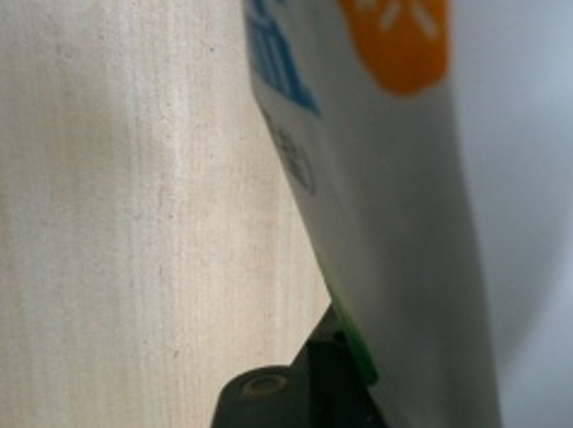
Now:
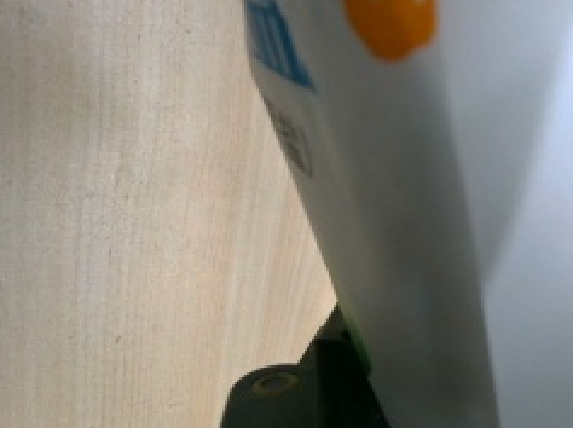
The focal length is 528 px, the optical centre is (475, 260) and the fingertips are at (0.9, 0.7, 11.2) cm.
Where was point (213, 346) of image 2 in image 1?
[266, 355]
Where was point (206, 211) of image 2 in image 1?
[246, 223]
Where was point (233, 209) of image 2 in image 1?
[271, 219]
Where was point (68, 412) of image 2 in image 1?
[139, 426]
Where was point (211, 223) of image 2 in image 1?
[251, 235]
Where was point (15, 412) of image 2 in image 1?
out of view
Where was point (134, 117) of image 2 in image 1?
[169, 138]
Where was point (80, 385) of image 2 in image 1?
[147, 400]
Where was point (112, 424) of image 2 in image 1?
out of view
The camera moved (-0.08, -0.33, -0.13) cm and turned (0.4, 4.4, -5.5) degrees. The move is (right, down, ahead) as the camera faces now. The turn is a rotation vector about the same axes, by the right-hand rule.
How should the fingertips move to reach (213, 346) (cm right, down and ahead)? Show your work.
Match in image 1: (266, 355)
Lens distortion: small
With the camera's turn undone = (266, 355) rotated by (-0.4, -4.4, 5.5) degrees = (209, 339)
Parallax in y = 339 - 346 = -7 px, too small to triangulate
Estimated depth: about 21.3 cm
Right of the camera = (x - centre x) * depth / focal length = (213 - 475) * 21.3 / 528 = -10.6 cm
Down from the camera = (y - centre y) * depth / focal length = (346 - 260) * 21.3 / 528 = 3.5 cm
From the fingertips = (right, down, depth) - fingertips = (-10.6, 3.5, 21.3) - (0.9, 0.7, 11.2) = (-11.5, 2.8, 10.1) cm
Between the fingers? no
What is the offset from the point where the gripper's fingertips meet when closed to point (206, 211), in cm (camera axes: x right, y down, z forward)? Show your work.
Match in image 1: (246, 223)
Lens distortion: small
With the camera's turn undone = (246, 223) rotated by (-0.4, -4.4, 5.5) degrees = (201, 201)
Parallax in y = 201 - 211 = -10 px
Pixels from centre = 201 - 260 = -59 px
Depth = (focal length * move down - pixels from centre * move ahead) / parallax = (528 * (-0.33) - (-59) * (-0.13)) / (-10) = (-174.24 - 7.67) / (-10) = -181.91 / (-10) = 18.2 cm
Right of the camera = (x - centre x) * depth / focal length = (206 - 475) * 18.2 / 528 = -9.3 cm
Down from the camera = (y - centre y) * depth / focal length = (211 - 260) * 18.2 / 528 = -1.7 cm
From the fingertips = (right, down, depth) - fingertips = (-9.3, -1.7, 18.2) - (0.9, 0.7, 11.2) = (-10.2, -2.4, 7.0) cm
Between the fingers? no
